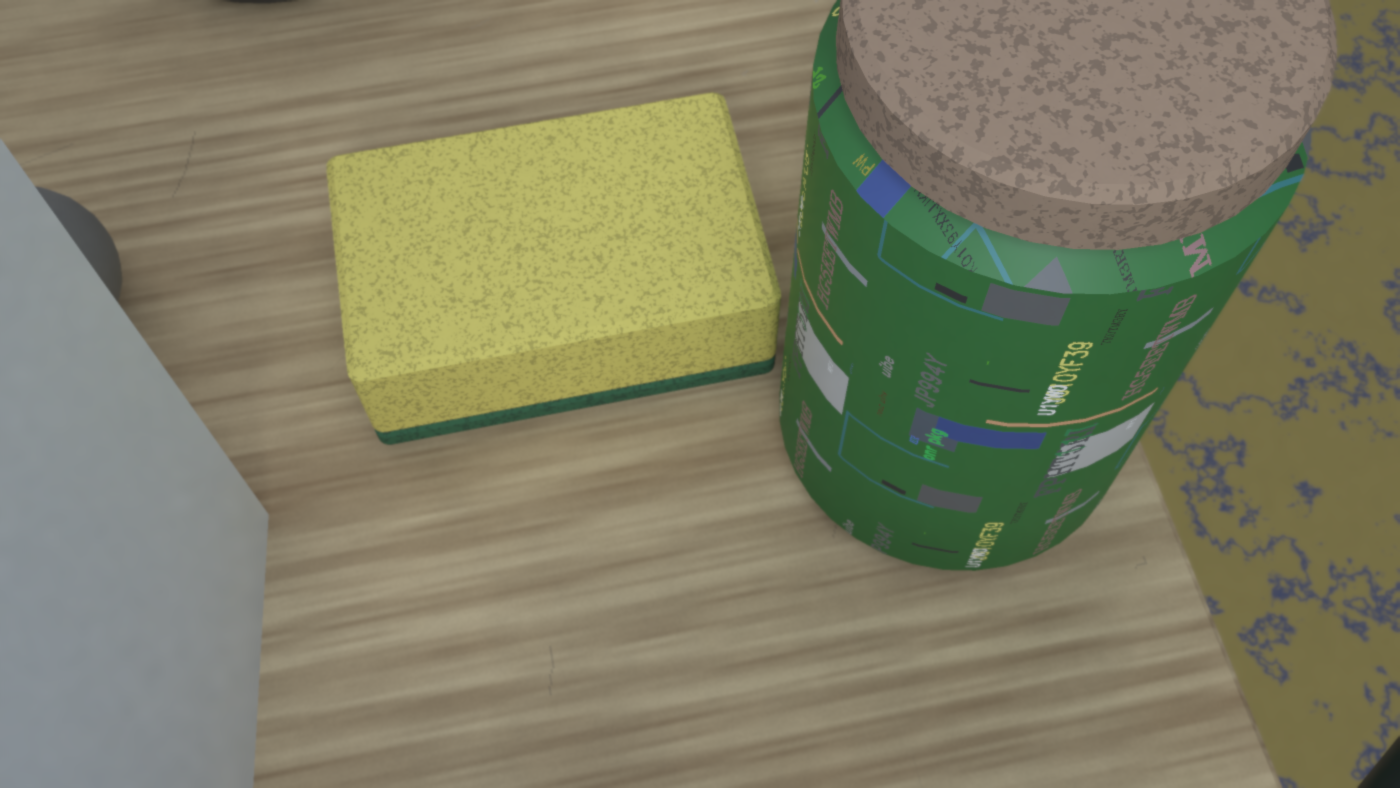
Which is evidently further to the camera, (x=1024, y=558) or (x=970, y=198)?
(x=1024, y=558)

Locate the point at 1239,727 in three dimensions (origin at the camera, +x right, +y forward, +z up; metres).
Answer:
(0.117, 0.293, -0.072)

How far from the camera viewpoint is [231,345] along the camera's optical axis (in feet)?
1.115

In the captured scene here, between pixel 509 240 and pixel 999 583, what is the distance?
0.451 feet

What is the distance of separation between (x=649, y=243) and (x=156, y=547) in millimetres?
127

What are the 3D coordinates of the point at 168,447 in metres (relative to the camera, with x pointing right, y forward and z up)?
(-0.100, 0.255, -0.010)

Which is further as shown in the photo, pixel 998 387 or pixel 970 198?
pixel 998 387

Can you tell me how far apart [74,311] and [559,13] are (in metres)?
0.209

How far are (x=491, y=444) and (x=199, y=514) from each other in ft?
0.251

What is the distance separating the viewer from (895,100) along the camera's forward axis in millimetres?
196

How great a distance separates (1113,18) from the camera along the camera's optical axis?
20.3cm

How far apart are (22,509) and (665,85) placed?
0.230 meters

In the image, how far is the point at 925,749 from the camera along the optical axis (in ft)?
0.954

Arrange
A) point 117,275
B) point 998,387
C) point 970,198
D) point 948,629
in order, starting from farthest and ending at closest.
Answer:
1. point 117,275
2. point 948,629
3. point 998,387
4. point 970,198

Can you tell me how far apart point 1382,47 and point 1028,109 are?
137.6 cm

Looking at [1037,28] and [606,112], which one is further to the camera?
[606,112]

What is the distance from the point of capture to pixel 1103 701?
0.970ft

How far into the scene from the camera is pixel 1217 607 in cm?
108.7

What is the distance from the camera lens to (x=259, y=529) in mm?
309

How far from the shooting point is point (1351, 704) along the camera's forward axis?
1.049m

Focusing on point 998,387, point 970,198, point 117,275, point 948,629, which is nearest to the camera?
point 970,198

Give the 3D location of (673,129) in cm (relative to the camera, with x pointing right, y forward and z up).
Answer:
(-0.6, 32.8, 6.4)

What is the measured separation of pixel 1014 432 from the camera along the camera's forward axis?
244 mm
